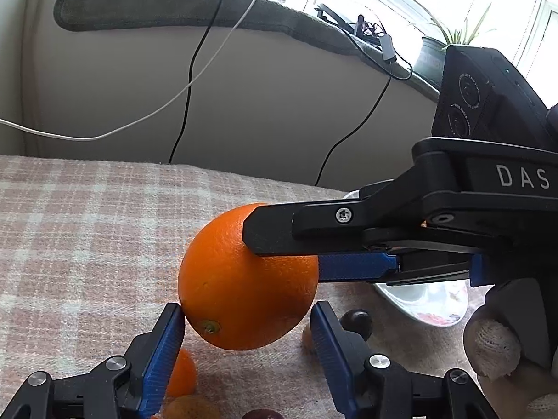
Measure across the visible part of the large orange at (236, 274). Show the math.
Actual span ≈ 5.6 cm
Opposite edges: (196, 234), (291, 329)
Apparent span = sqrt((291 - 196)^2 + (329 - 234)^2) = 134 px
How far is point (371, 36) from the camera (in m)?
0.412
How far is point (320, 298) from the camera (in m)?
0.219
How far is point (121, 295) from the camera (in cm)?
16.7
